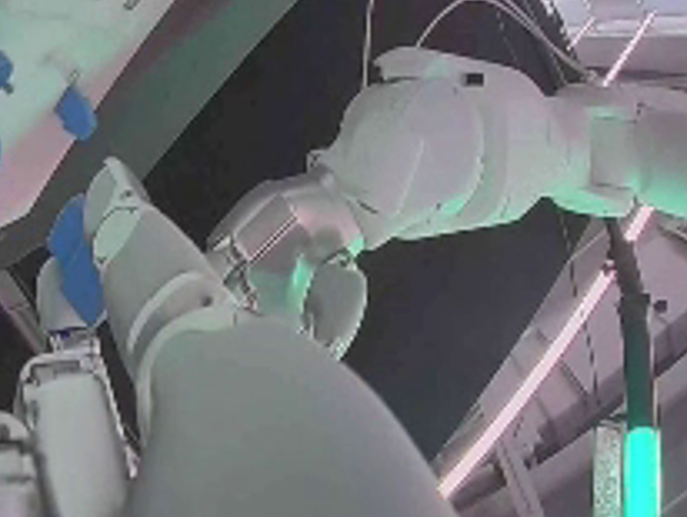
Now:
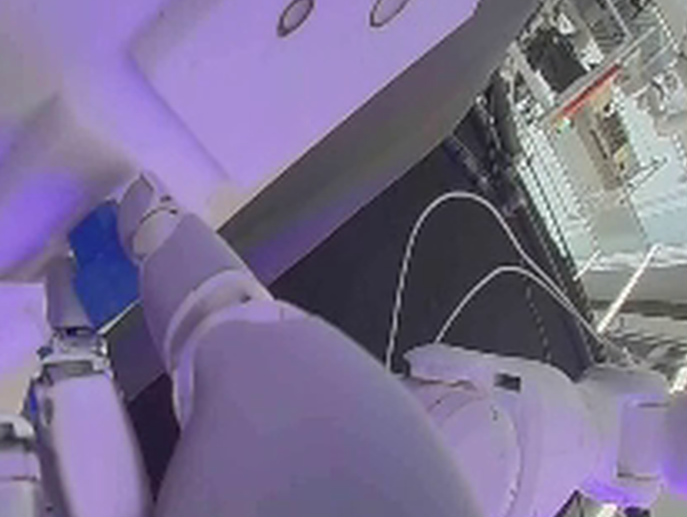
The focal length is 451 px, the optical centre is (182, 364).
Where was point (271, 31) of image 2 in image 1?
out of view
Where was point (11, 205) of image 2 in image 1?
out of view
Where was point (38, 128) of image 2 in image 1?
out of view
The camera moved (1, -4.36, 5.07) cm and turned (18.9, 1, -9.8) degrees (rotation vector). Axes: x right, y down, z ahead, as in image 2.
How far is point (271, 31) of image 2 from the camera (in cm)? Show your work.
In image 1: out of view, so can't triangulate
Depth ≈ 10.7 cm
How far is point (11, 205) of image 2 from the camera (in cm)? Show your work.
In image 1: out of view, so can't triangulate
Depth ≈ 10.5 cm
